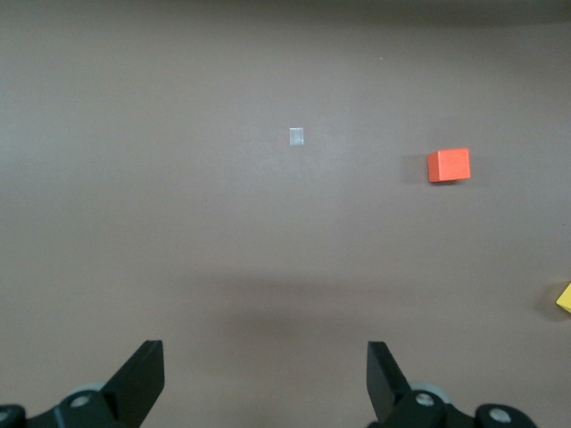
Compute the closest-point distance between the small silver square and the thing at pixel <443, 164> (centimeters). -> Approximately 21 centimeters
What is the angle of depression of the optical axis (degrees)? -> Approximately 86 degrees
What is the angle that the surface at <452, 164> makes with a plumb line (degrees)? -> Approximately 89 degrees
